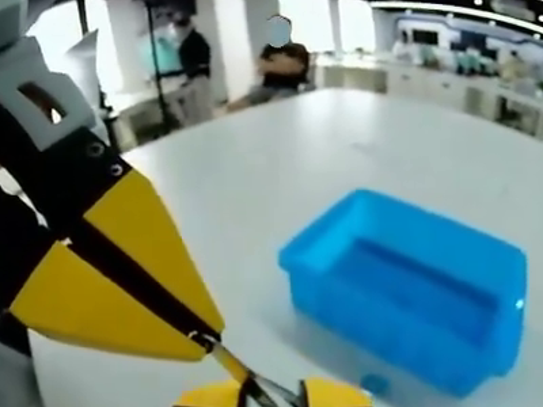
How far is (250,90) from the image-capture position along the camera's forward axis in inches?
88.77

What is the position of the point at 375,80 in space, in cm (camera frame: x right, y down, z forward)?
(110.8, -135.7, 279.2)

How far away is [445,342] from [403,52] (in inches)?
194.37

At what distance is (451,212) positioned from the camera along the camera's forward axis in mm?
314

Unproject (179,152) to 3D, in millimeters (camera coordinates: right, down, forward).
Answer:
(-194, -112, 590)

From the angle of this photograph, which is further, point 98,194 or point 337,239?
point 337,239

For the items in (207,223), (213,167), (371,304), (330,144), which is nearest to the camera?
(371,304)

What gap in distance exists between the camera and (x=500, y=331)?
0.14 metres

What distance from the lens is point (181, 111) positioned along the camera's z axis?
2063 mm

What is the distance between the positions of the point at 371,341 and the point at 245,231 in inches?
7.33

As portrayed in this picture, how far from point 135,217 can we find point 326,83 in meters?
3.15

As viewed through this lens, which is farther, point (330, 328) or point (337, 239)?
point (337, 239)

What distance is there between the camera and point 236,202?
0.38 meters

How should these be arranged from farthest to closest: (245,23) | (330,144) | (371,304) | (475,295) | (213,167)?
(245,23) > (330,144) > (213,167) > (475,295) > (371,304)

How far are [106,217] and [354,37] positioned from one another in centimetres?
568.2

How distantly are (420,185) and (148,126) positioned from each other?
90.82 inches

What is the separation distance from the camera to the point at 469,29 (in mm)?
3172

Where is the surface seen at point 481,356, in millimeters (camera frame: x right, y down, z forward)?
(117, 80, 111)

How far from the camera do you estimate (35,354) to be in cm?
17.9

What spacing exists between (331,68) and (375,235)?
9.810 ft

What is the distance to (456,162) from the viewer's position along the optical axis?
0.44 metres

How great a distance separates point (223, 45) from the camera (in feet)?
10.82

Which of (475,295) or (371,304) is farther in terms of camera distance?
(475,295)
